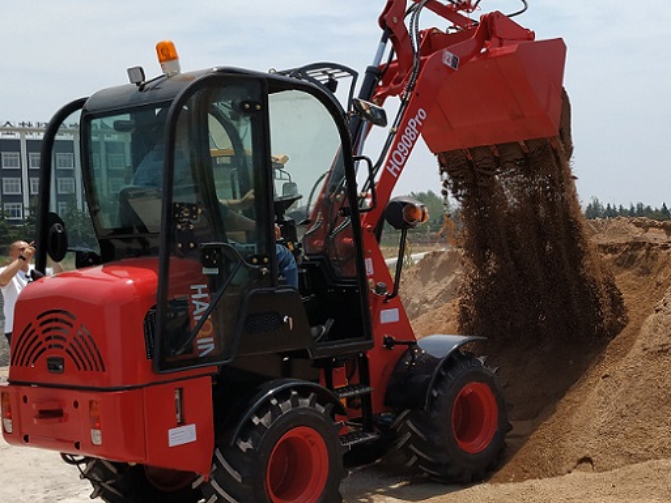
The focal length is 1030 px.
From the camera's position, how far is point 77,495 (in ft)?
26.0

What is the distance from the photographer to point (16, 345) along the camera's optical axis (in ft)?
20.0

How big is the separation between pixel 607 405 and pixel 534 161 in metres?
2.36

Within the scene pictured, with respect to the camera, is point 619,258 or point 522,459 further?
point 619,258

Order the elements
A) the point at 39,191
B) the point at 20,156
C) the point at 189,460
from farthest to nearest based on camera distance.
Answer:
the point at 20,156, the point at 39,191, the point at 189,460

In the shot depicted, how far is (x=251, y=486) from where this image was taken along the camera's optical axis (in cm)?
573

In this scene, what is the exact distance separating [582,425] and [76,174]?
406 centimetres

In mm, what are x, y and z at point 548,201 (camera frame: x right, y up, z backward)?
(1910, 448, -9138)

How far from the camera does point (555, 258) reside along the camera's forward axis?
9.26 meters

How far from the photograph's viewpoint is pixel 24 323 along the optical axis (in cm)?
603

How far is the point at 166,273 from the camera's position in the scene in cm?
567

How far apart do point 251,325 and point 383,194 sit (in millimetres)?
1890

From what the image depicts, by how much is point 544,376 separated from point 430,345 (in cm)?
188

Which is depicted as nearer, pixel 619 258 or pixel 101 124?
pixel 101 124

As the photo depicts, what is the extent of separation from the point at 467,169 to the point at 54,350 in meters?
4.64

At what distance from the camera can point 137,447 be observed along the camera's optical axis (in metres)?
5.54

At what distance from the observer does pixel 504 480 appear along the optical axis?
7379mm

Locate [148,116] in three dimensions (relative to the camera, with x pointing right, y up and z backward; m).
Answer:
(-1.08, 0.78, -6.16)

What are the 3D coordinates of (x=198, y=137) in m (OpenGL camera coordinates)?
(-0.77, 0.64, -5.97)

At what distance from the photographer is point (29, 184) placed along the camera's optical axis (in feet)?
197

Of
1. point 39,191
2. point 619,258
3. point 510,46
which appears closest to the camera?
point 39,191

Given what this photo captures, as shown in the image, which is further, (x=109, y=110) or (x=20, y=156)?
(x=20, y=156)

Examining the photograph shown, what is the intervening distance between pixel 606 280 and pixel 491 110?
1.86m
